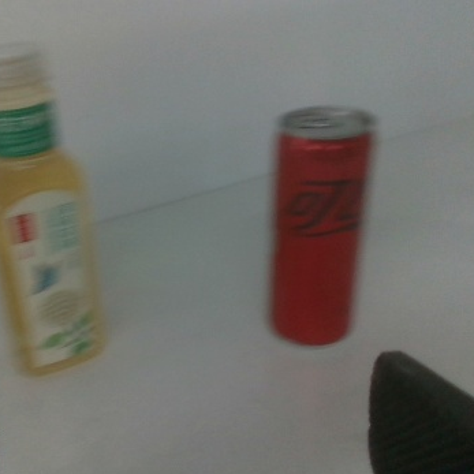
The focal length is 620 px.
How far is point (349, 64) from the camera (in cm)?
67.7
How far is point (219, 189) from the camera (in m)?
0.669
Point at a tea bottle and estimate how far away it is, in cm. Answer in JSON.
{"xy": [40, 234], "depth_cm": 36.9}
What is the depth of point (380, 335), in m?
0.424
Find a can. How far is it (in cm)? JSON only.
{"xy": [318, 224], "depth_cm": 36.5}
